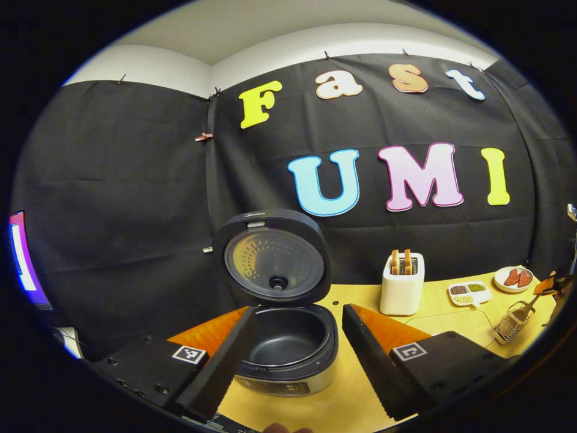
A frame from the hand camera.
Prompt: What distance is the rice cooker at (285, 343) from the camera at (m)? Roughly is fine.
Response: ~0.39 metres

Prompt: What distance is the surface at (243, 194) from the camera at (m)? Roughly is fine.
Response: ~1.04 metres

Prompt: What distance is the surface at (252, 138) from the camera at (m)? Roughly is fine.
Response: ~0.99 metres

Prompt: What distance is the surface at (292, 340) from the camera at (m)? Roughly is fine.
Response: ~0.40 metres

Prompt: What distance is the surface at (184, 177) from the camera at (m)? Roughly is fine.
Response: ~0.94 metres

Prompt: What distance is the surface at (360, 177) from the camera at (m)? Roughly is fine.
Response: ~0.78 metres

